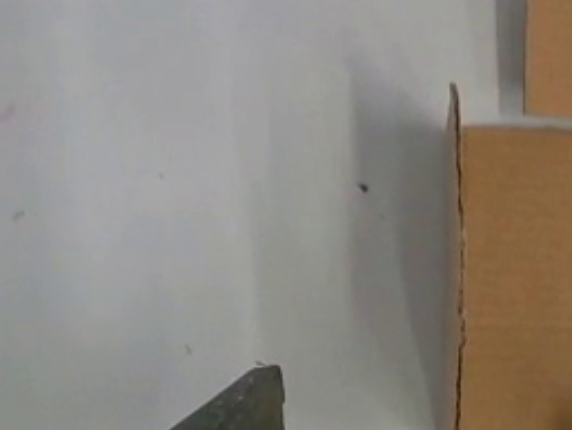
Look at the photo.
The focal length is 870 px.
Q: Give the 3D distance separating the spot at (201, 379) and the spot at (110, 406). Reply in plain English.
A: The segment joining the spot at (201, 379) and the spot at (110, 406) has a length of 2.4 cm.
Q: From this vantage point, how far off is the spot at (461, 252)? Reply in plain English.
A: The z-distance from the camera to the spot at (461, 252) is 22.0 cm.
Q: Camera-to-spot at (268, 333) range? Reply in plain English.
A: The camera depth at the spot at (268, 333) is 22.6 cm.
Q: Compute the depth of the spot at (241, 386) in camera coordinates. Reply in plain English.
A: Along the camera's viewing axis, the spot at (241, 386) is 13.6 cm out.
